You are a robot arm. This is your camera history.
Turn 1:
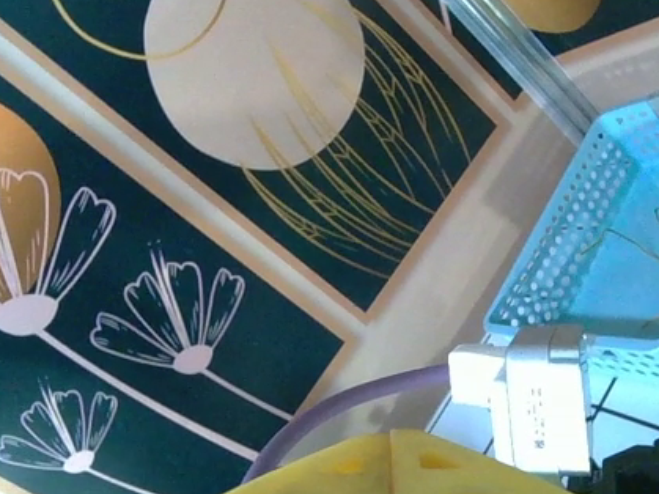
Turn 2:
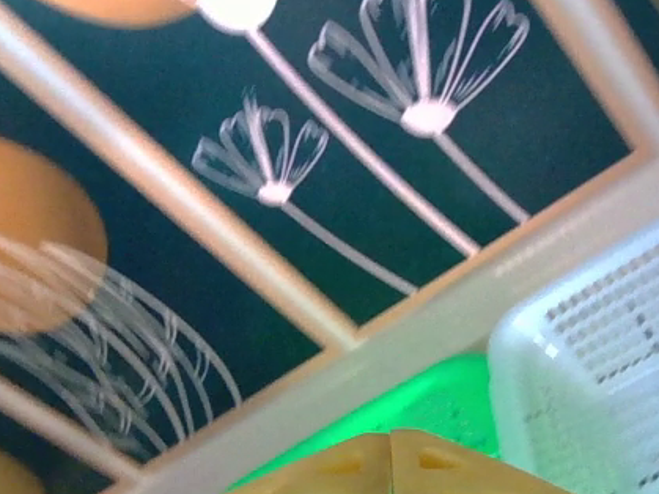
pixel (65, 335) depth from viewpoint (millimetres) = 664
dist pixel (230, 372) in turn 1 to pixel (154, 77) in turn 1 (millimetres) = 329
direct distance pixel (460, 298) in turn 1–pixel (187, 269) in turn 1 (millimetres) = 345
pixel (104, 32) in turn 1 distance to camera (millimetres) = 650
